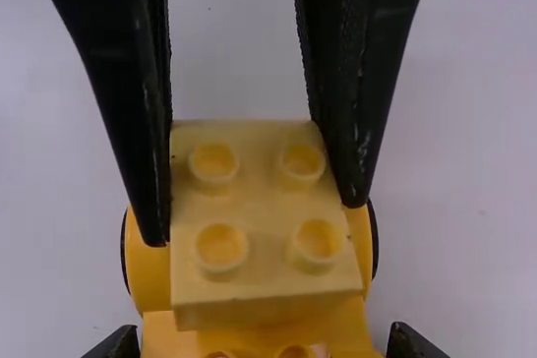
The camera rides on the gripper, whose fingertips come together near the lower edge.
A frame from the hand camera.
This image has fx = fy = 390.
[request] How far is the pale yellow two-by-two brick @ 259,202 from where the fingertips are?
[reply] about 4 cm
